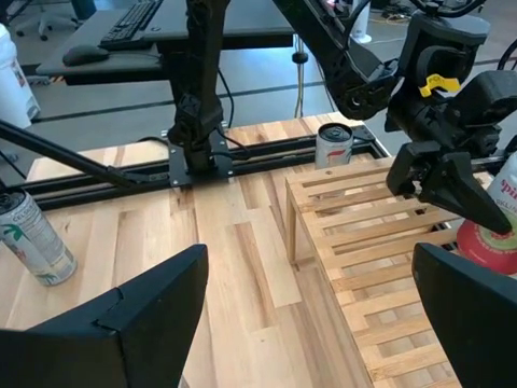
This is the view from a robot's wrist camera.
**What is the fingertip distance to the slats at (405, 245), in centimetres? Leave out the unit.**
28.0

